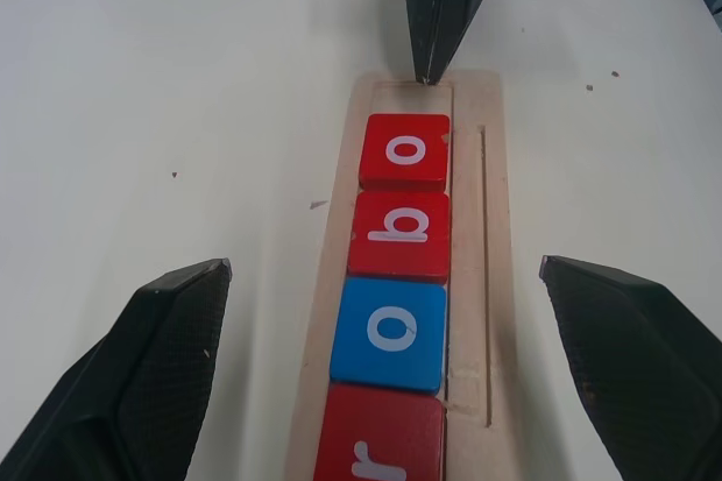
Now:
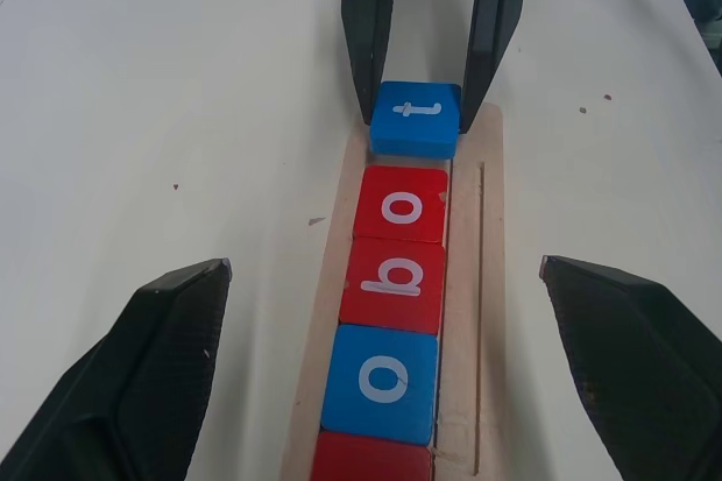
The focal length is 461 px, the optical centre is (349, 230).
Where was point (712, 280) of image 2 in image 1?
out of view
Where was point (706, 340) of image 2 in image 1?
on the gripper
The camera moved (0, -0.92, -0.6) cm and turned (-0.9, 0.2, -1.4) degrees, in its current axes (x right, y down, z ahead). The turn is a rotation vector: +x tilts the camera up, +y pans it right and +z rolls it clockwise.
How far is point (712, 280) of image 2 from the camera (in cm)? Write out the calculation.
Same point in image 1: out of view, so can't triangulate
Depth by eye ~ 14.5 cm
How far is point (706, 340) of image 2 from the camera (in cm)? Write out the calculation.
Same point in image 1: it moves with the camera, so can't triangulate
Depth by eye ~ 6.4 cm
